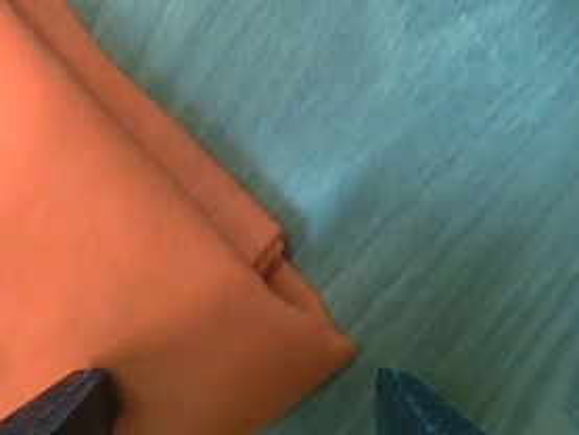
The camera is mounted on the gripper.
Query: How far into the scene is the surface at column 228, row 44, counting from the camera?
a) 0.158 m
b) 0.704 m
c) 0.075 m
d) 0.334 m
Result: a
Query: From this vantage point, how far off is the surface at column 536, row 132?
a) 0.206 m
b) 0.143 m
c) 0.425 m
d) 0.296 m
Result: b
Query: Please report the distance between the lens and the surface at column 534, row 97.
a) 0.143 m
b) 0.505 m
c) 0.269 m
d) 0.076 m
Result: a
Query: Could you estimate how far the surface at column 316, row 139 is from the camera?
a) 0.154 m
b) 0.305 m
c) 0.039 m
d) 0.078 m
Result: a
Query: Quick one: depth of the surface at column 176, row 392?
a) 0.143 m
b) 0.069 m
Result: a
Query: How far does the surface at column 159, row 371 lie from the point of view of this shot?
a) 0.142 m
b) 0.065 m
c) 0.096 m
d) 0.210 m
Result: a
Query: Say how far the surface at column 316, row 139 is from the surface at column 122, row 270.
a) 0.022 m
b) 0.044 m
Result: b
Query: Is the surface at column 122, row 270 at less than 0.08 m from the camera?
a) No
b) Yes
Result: a
